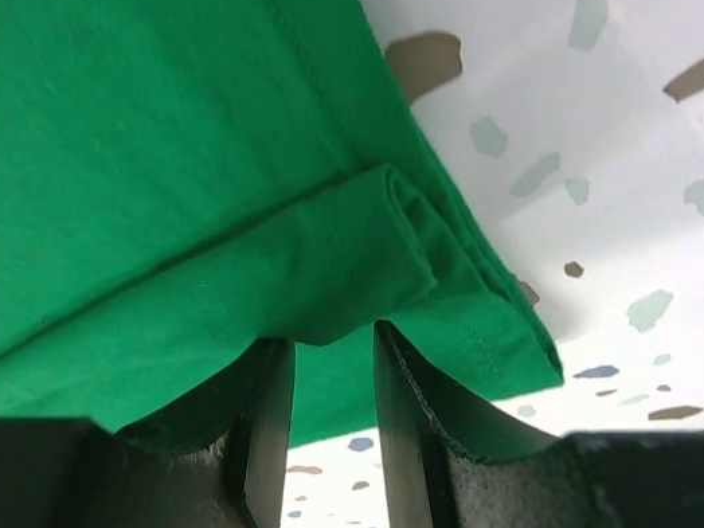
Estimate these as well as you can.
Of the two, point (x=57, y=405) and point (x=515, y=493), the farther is point (x=57, y=405).
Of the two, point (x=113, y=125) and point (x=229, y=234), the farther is point (x=229, y=234).
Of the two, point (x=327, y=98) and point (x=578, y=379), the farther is point (x=578, y=379).
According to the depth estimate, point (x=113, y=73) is 10.1 centimetres from the camera.
